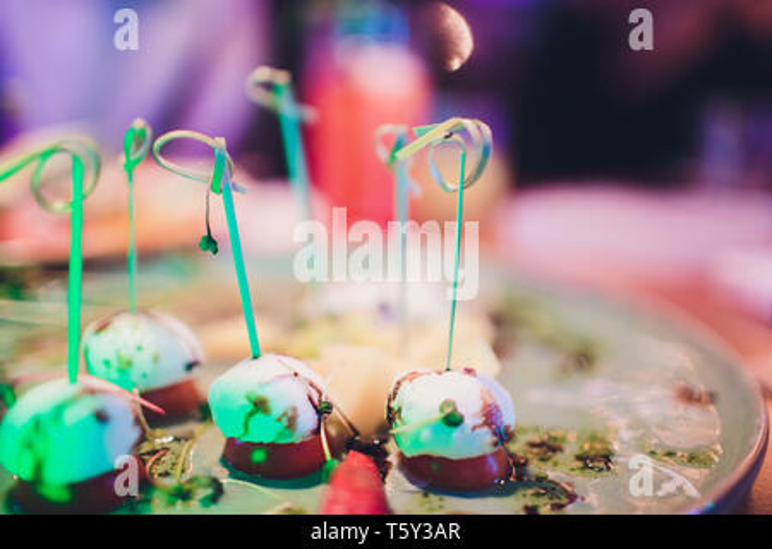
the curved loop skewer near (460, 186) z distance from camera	25 centimetres
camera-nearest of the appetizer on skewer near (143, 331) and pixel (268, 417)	pixel (268, 417)
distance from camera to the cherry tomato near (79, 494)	24 centimetres
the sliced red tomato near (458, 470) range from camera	25 centimetres
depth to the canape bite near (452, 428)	25 centimetres
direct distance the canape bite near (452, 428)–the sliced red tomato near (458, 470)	1 centimetre
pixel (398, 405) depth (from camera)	26 centimetres
